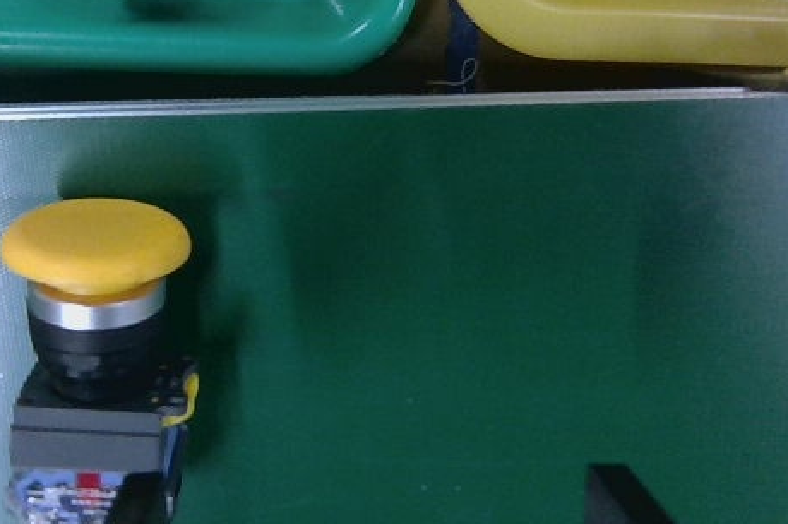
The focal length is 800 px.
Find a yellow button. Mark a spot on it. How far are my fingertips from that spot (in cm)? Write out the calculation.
Where the fingertips would meet: pixel (372, 495), depth ≈ 16.0 cm
Yellow button: pixel (83, 247), depth ≈ 16.6 cm
Forward = object depth - fingertip depth = 16.6 - 16.0 = 0.6 cm
Right of the fingertips ≈ -6.0 cm
Down from the fingertips ≈ -5.0 cm
Total distance = sqrt(forward^2 + right^2 + down^2) = sqrt(0.6^2 + (-6.0)^2 + (-5.0)^2) = 7.8 cm
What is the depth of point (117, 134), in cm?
18.3
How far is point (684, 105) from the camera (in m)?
0.186
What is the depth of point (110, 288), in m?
0.165
